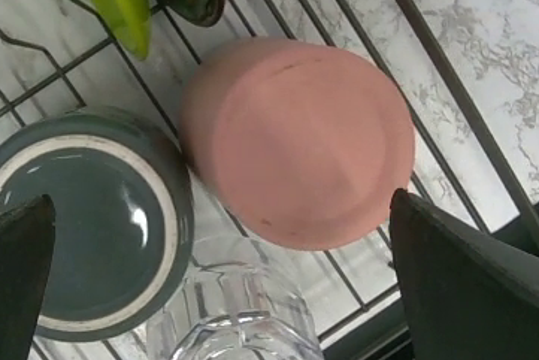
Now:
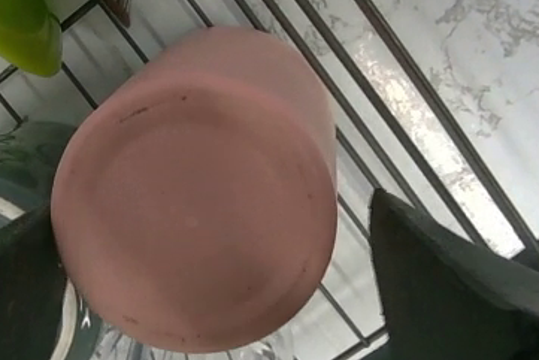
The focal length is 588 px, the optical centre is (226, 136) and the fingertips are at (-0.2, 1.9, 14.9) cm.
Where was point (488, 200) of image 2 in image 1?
[459, 196]
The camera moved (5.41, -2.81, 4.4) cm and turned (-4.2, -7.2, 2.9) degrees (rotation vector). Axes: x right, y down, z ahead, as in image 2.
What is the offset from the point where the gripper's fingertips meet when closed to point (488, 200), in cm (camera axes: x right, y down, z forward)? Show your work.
Same point in image 1: (459, 196)
Lens distortion: small
Corrected for the turn = (459, 196) rotated by (4.2, 7.2, -2.9) degrees = (550, 141)
Parallax in x = 550 - 488 = 62 px
Pixels from centre = 550 - 226 = 324 px
Depth = (focal length × move right - pixels from centre × move ahead) / parallax = (588 × 5.41 - 324 × 4.4) / 62 = (3181.08 - 1425.6) / 62 = 1755.48 / 62 = 28.3 cm
Right of the camera = (x - centre x) × depth / focal length = (488 - 226) × 28.3 / 588 = 12.6 cm
Down from the camera = (y - centre y) × depth / focal length = (200 - 136) × 28.3 / 588 = 3.1 cm
From the fingertips = (right, down, depth) - fingertips = (12.6, 3.1, 28.3) - (-0.2, 1.9, 14.9) = (12.8, 1.2, 13.4) cm
If I closed now, would that point be between the fingertips? no
